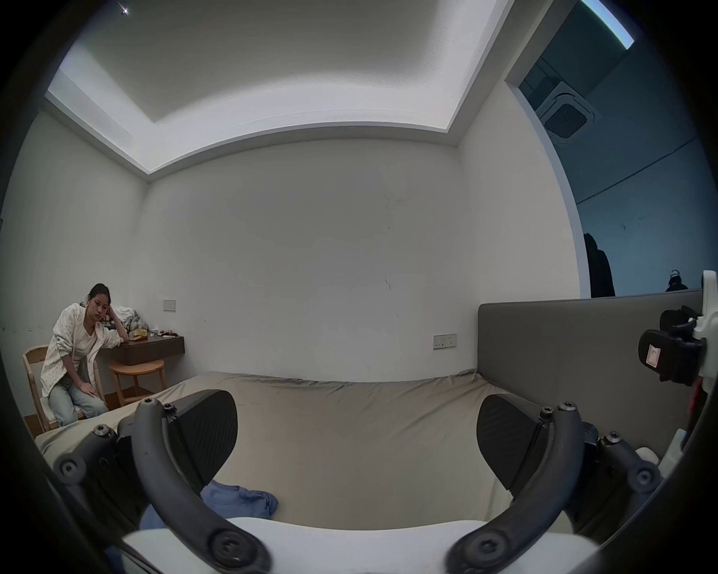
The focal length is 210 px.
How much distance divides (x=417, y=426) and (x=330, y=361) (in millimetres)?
731

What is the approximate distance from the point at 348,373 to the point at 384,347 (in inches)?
11.59

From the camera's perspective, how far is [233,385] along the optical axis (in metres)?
1.118

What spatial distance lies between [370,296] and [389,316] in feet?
0.582

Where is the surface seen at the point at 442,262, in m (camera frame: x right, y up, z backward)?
(0.578, 0.178, -1.403)

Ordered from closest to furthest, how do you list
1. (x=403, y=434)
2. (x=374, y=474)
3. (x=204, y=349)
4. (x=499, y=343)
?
(x=374, y=474) → (x=403, y=434) → (x=499, y=343) → (x=204, y=349)

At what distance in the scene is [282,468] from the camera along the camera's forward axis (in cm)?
48.2

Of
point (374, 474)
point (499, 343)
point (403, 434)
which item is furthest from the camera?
point (499, 343)

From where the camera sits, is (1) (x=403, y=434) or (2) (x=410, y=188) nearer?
(1) (x=403, y=434)

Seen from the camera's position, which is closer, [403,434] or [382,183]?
[403,434]

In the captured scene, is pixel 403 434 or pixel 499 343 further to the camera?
pixel 499 343

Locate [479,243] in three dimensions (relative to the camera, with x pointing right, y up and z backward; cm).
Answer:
(87.5, 32.2, -136.9)

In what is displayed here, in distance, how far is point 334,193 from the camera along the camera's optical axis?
1431 millimetres

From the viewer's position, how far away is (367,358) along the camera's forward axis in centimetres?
134.0

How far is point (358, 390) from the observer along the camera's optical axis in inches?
46.90

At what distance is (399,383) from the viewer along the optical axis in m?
1.269

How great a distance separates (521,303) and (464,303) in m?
0.495

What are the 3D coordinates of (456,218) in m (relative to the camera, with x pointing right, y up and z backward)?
(0.722, 0.521, -1.434)

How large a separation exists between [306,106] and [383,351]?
6.486 feet

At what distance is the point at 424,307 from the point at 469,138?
1383mm

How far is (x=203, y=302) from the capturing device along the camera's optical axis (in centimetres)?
134.6

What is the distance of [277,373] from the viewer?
4.320 feet

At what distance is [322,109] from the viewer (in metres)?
1.331
